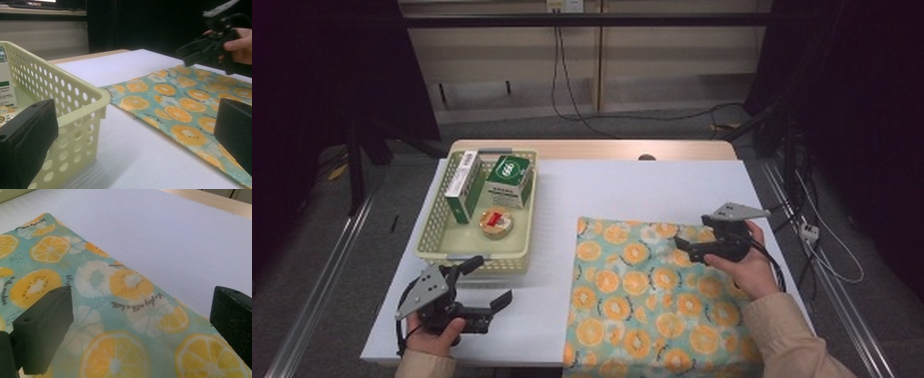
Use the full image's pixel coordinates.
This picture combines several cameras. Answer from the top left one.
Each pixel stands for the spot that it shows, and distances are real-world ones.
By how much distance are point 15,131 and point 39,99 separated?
23.3 cm

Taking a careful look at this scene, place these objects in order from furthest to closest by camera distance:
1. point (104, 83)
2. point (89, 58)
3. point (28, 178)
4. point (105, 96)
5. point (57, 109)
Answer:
point (89, 58), point (104, 83), point (57, 109), point (105, 96), point (28, 178)

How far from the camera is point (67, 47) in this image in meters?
1.624

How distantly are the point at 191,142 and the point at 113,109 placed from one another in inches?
5.04

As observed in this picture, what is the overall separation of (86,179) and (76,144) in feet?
0.134

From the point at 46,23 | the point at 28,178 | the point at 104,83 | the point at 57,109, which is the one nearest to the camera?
the point at 28,178

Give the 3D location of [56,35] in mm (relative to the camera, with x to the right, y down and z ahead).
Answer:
(-626, -527, 1494)

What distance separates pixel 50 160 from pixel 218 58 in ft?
1.355

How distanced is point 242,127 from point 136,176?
132mm

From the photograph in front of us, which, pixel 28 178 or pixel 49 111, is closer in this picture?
pixel 28 178

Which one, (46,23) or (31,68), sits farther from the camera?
(46,23)

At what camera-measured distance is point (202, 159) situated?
0.700 feet

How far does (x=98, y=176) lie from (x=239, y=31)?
410mm

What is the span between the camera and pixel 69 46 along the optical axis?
1.634m

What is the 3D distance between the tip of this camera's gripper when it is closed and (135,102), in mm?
188

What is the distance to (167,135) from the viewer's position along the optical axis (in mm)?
247

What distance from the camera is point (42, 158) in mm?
72

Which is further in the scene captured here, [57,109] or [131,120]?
[131,120]

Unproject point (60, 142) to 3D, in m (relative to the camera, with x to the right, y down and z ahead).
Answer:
(-0.054, 0.039, 0.138)

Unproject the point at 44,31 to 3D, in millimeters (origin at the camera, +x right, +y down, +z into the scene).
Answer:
(-691, -531, 1405)

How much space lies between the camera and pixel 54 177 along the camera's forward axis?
150mm

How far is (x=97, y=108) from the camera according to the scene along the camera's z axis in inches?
5.74

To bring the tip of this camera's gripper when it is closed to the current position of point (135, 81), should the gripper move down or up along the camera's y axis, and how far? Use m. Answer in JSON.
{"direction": "up", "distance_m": 0.035}

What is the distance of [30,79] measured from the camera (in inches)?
10.74

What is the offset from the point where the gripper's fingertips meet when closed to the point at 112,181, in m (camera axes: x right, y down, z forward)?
(-0.019, 0.081, 0.058)

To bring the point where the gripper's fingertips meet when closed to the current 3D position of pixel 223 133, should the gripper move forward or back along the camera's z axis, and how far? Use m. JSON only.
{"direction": "back", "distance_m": 0.024}

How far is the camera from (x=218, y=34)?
0.396 meters
